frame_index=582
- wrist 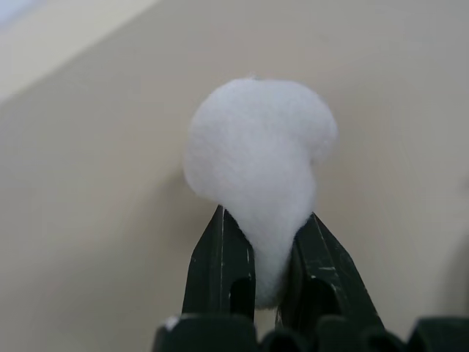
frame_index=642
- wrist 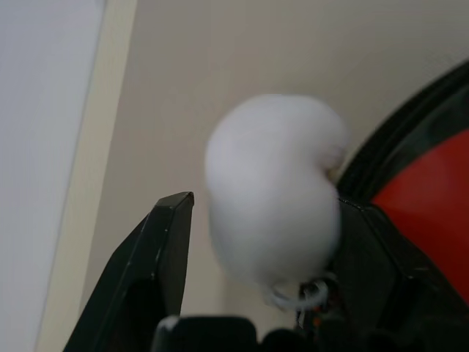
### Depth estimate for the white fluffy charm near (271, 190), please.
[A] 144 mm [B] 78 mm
B

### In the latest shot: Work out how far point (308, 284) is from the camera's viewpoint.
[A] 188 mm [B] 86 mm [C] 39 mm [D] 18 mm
B

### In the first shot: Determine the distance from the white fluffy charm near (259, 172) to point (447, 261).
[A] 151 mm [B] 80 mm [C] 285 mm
B

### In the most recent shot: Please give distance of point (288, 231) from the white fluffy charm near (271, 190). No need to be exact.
12 mm

